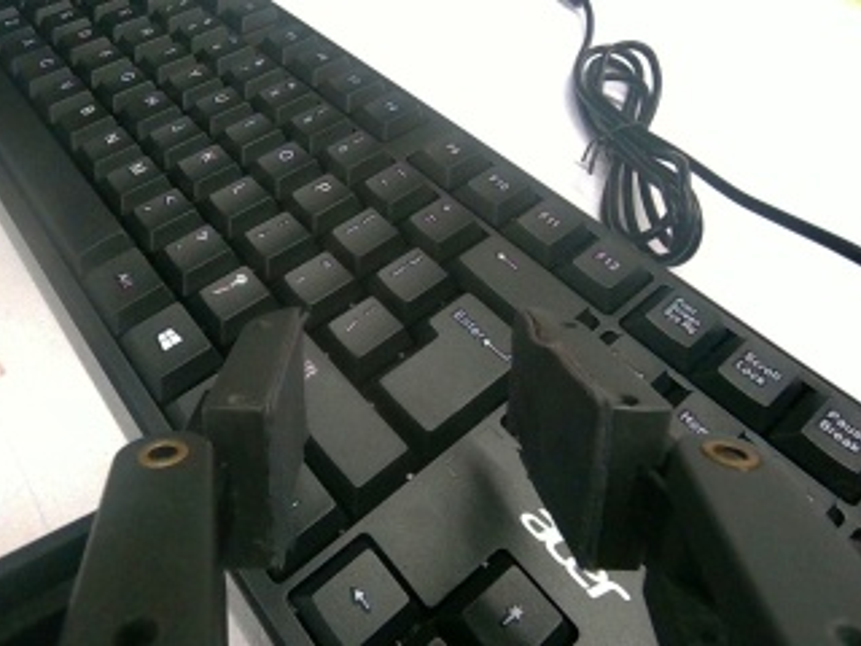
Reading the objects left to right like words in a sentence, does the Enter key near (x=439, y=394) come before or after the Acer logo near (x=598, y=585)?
before
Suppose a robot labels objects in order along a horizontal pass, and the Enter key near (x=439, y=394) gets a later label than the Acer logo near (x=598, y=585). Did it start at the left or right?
right
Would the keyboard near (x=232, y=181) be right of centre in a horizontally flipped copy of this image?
yes
